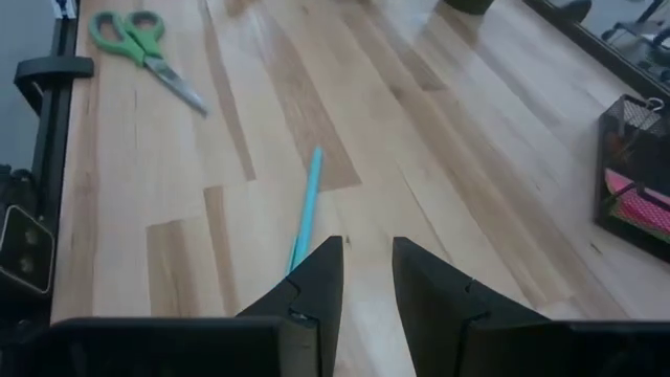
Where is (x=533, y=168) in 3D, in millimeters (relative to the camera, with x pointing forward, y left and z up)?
(364, -212, 24)

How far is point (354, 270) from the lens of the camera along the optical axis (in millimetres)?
257

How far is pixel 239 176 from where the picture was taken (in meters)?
0.290

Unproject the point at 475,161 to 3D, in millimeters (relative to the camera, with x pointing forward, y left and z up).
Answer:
(353, -145, 30)

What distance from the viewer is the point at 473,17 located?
570mm

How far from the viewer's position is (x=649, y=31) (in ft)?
8.705

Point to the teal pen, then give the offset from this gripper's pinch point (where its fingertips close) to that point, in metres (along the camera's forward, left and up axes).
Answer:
(305, 209), offset (0.168, 0.036, 0.003)

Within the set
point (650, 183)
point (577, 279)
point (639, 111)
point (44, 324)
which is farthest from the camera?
point (639, 111)

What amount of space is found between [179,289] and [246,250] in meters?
0.051

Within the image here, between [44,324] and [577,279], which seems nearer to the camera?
[44,324]

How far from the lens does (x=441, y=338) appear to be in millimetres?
69

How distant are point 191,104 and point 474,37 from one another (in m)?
0.435

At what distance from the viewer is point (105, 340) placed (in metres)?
0.036

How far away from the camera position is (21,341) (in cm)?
19.3

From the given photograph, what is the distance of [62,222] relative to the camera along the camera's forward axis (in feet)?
0.785

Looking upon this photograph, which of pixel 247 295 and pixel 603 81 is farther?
pixel 603 81

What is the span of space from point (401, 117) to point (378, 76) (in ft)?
0.240

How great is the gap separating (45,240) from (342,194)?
20.9cm
